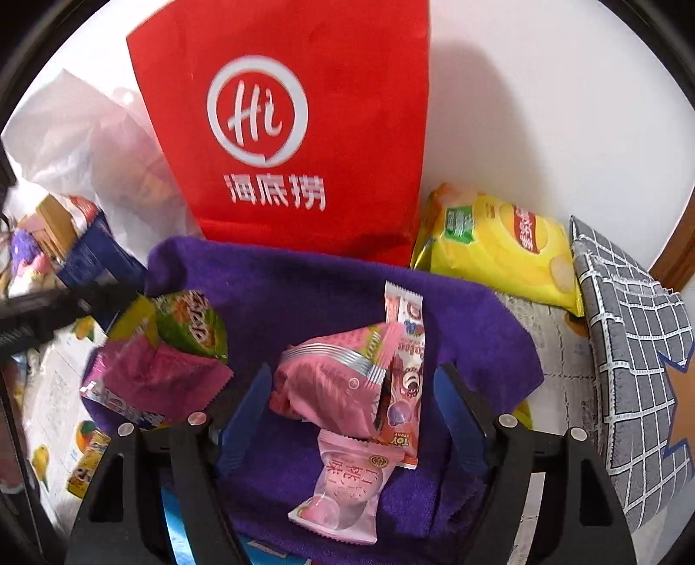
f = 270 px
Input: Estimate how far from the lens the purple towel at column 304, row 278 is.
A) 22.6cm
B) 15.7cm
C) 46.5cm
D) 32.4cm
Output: A)
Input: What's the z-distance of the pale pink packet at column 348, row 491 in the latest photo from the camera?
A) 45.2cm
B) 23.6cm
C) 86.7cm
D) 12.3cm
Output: D)
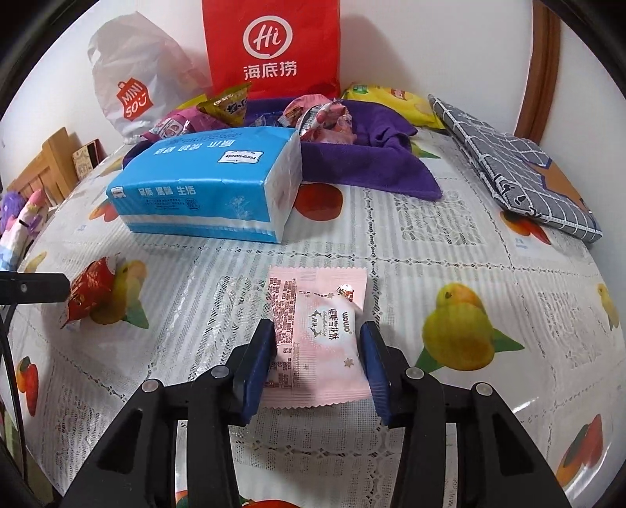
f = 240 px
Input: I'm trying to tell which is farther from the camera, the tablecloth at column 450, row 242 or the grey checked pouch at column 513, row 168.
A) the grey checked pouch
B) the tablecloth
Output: A)
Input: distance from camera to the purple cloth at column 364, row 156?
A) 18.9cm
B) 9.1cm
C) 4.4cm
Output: A)
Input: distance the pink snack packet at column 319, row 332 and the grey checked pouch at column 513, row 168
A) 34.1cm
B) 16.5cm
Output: A)
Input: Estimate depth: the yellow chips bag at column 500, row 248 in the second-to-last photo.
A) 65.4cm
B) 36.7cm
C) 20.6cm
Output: C)
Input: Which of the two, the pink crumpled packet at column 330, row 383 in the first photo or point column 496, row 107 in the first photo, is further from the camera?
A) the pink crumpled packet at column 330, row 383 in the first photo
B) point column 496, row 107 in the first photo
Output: B)
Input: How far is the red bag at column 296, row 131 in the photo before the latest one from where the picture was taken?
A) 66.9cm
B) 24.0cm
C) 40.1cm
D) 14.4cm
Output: D)
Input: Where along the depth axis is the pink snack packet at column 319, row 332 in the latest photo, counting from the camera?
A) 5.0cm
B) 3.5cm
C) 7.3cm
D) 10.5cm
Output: D)
